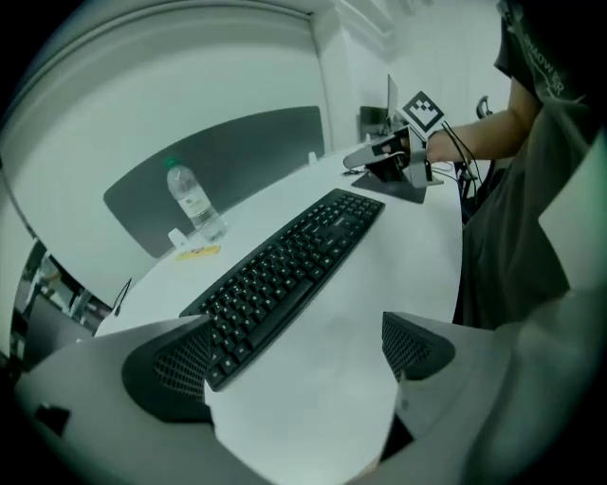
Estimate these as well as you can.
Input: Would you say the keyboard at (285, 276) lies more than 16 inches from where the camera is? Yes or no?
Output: No.
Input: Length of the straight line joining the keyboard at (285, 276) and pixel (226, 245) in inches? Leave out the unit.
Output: 7.8
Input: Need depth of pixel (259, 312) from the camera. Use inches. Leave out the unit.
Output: 6.7
